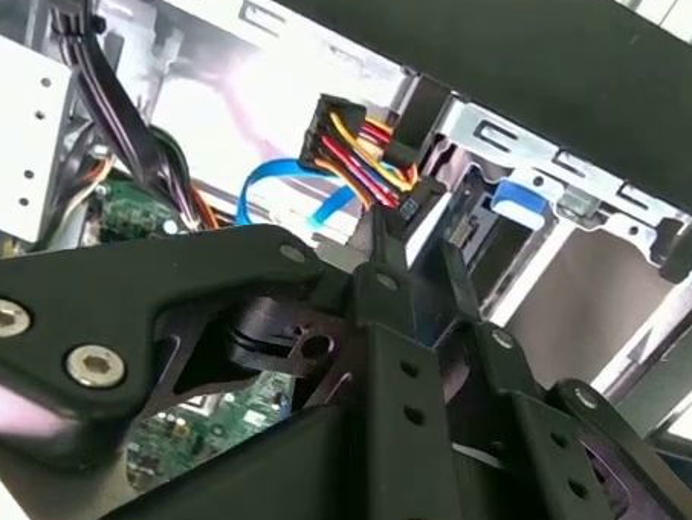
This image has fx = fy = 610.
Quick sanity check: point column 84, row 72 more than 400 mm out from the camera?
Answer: nope
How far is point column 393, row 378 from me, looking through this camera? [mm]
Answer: 90
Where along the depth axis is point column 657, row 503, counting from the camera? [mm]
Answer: 98
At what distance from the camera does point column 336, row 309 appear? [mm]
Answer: 118
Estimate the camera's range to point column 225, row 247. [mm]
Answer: 107
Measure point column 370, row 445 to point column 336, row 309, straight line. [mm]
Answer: 45
